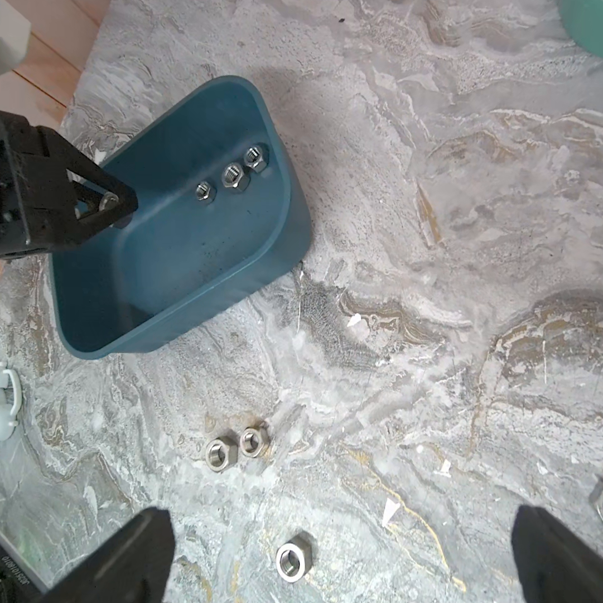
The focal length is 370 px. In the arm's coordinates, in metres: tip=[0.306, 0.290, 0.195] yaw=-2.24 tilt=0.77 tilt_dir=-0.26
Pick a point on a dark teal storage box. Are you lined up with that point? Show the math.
Dark teal storage box: at (160, 274)
Spot straight below the gripper: (442, 451)
Error right in the image ≈ -0.271 m
Error up in the image ≈ 0.149 m
Image right, in the arm's axes = (cos(yaw), sin(yaw)) = (cos(-2.24), sin(-2.24)) = (-0.620, -0.784)
Image up, in the arm's axes = (-sin(yaw), cos(yaw)) = (0.784, -0.620)
Move = error right * image right + error up * image up = -0.271 * (-0.620, -0.784) + 0.149 * (0.784, -0.620) = (0.285, 0.120) m
New position = tip + move = (0.306, 0.290) + (0.285, 0.120) = (0.591, 0.410) m
Distance to move = sqrt(0.285^2 + 0.120^2) = 0.309 m
Lined up (within 0.02 m)? 0.309 >= 0.02, so no
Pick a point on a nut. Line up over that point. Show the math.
Nut: at (220, 456)
Spot straight below the gripper: (442, 451)
Error right in the image ≈ -0.188 m
Error up in the image ≈ -0.011 m
Image right, in the arm's axes = (cos(yaw), sin(yaw)) = (cos(-2.24), sin(-2.24)) = (-0.620, -0.784)
Image up, in the arm's axes = (-sin(yaw), cos(yaw)) = (0.784, -0.620)
Move = error right * image right + error up * image up = -0.188 * (-0.620, -0.784) + (-0.011) * (0.784, -0.620) = (0.108, 0.154) m
New position = tip + move = (0.306, 0.290) + (0.108, 0.154) = (0.414, 0.444) m
Distance to move = sqrt(0.108^2 + 0.154^2) = 0.188 m
Lined up already (within 0.02 m)? 0.188 >= 0.02, so no
